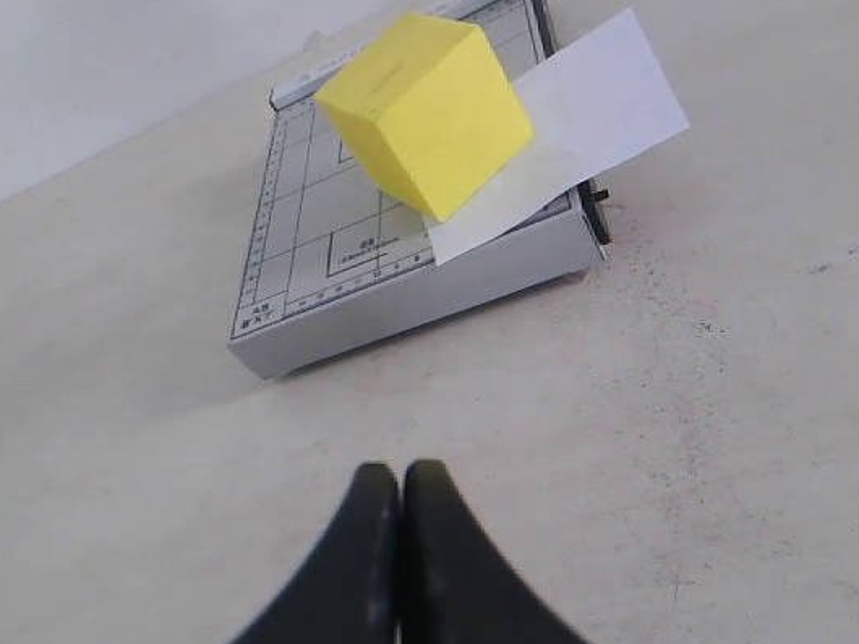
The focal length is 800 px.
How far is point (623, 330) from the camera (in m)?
0.322
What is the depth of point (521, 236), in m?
0.332
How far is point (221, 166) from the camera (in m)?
0.605
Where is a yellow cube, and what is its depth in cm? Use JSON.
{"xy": [427, 111], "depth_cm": 33.2}
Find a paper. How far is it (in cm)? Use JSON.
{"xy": [598, 99], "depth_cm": 35.3}
